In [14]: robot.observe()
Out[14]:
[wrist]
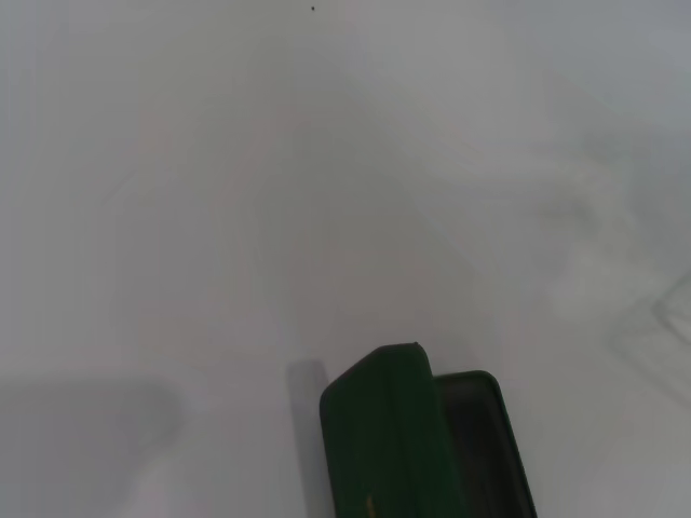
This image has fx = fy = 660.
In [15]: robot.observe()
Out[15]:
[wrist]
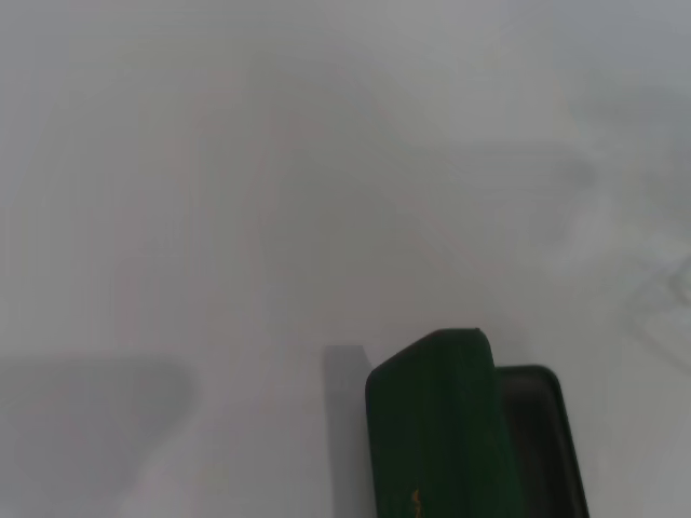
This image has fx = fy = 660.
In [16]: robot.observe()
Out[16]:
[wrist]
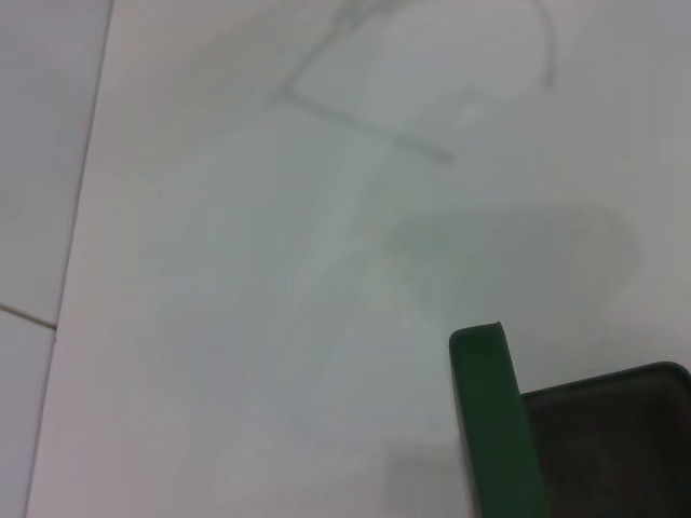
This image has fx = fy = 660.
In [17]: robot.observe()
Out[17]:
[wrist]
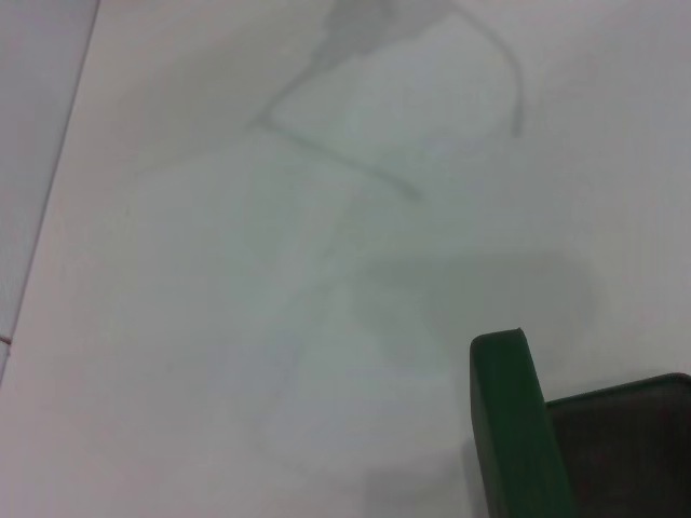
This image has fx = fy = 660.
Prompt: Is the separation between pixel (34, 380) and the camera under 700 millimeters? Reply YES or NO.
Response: YES

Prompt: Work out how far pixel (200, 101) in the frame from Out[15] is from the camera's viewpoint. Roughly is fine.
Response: 308 millimeters

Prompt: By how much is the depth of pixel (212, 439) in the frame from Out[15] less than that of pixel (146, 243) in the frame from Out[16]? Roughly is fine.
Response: 178 millimeters

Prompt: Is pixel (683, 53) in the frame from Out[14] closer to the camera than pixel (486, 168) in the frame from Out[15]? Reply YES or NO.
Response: NO

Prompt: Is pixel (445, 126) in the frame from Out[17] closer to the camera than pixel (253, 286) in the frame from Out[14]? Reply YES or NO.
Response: NO

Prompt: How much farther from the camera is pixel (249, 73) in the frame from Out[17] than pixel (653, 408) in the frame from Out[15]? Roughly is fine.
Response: 175 millimeters

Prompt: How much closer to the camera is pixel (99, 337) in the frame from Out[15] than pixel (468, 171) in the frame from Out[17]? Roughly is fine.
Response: 78 millimeters

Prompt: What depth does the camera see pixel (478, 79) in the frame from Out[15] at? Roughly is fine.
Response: 337 millimeters

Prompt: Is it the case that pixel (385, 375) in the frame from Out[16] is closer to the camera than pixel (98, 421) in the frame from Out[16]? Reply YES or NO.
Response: YES

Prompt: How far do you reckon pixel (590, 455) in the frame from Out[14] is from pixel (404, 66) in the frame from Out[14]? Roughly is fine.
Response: 224 millimeters

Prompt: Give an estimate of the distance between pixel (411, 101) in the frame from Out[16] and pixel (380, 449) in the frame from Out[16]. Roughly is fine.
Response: 189 millimeters

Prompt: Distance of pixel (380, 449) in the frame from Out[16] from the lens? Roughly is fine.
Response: 292 millimeters

